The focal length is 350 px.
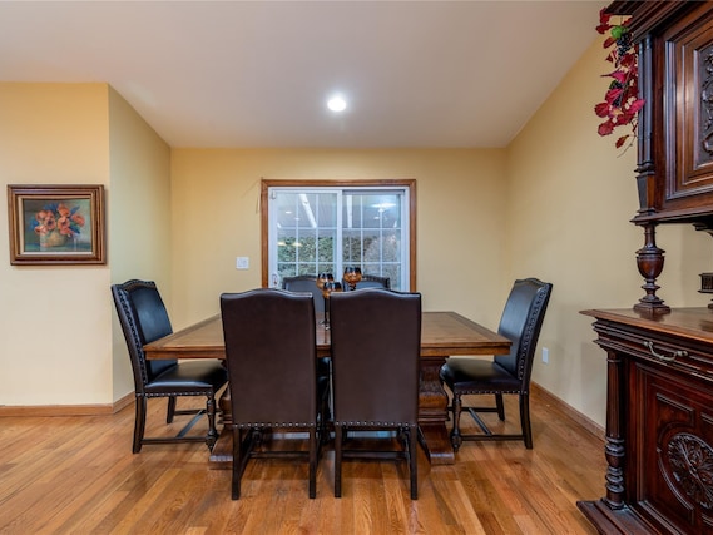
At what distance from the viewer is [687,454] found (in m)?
1.09

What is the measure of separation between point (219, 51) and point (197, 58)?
0.19 m

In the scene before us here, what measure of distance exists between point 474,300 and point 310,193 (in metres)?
2.05

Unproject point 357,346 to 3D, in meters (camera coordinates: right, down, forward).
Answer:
(0.01, 0.36, 1.61)

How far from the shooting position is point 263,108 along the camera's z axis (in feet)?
9.68

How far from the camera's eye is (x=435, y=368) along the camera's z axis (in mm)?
2091

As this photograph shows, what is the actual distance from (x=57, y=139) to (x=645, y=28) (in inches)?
139

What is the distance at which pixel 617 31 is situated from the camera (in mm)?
1388

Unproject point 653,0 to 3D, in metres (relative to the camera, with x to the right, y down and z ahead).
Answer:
(1.03, -0.92, 1.20)

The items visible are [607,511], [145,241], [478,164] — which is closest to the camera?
[607,511]

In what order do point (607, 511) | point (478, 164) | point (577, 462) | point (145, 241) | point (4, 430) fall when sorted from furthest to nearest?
1. point (478, 164)
2. point (145, 241)
3. point (4, 430)
4. point (577, 462)
5. point (607, 511)

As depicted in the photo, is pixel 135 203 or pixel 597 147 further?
pixel 135 203

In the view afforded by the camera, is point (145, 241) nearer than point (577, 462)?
No

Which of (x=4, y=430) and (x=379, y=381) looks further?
(x=4, y=430)

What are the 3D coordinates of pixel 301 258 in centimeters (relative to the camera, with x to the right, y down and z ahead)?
(-58, -9, 367)

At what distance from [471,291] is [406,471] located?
86.0 inches

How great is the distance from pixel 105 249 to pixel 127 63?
132cm

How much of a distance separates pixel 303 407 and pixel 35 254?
95.2 inches

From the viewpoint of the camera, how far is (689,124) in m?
1.17

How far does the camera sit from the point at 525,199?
10.6ft

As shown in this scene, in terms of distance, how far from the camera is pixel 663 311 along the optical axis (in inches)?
51.4

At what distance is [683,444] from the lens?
110cm

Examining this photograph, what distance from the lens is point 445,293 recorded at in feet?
12.0
